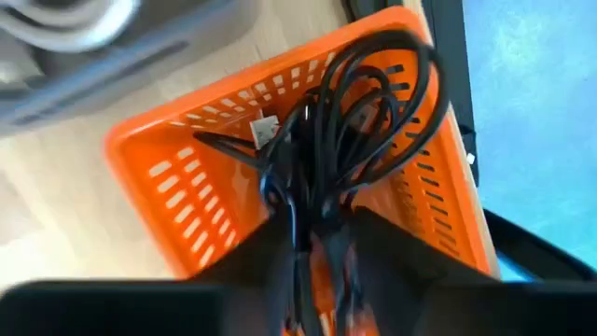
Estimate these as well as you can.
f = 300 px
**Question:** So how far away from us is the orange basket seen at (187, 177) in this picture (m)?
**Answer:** The camera is 0.128m from the orange basket seen at (187, 177).

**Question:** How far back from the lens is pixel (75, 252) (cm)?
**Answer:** I'd say 17.0cm.

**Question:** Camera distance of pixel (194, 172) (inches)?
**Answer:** About 5.2in from the camera.

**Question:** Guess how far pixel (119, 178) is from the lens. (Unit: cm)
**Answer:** 10.3cm, roughly.

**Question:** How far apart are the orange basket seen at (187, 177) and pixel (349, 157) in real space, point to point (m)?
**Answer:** My estimate is 0.068m.

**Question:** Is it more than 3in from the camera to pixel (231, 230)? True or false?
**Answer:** True.

